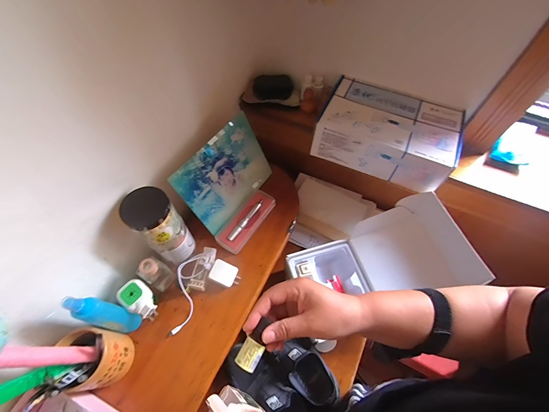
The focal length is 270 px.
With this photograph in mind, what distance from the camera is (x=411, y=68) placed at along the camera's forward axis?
0.632 m

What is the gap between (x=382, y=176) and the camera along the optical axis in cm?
65.8

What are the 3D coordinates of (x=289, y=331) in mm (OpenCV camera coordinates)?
(17, 145, 314)

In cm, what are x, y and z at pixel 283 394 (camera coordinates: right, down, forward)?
(1.8, 38.0, 54.8)

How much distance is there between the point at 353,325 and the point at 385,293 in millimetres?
64

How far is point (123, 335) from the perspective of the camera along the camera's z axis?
567 millimetres

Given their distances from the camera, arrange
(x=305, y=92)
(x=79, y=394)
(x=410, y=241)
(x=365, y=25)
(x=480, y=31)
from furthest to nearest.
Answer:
(x=305, y=92) > (x=410, y=241) > (x=365, y=25) > (x=79, y=394) > (x=480, y=31)

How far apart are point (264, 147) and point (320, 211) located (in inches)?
11.86

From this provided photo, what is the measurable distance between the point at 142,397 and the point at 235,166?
514mm

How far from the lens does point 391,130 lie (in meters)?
0.632

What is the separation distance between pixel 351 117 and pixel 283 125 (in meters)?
0.221

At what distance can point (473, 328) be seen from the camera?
12.78 inches

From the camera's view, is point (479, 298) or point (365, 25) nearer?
point (479, 298)

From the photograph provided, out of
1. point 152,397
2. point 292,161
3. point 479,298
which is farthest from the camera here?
point 292,161

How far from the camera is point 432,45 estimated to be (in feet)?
1.713

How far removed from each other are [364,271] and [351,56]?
22.43 inches

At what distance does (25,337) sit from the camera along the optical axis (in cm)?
42.5

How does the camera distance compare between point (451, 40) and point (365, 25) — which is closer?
point (451, 40)

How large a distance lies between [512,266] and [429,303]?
72.3 cm

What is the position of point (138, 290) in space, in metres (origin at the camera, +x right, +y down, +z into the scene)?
(-0.267, 0.167, 0.534)

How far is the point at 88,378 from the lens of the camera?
1.457 ft

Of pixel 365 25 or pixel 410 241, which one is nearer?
pixel 365 25

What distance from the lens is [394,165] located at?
621 mm
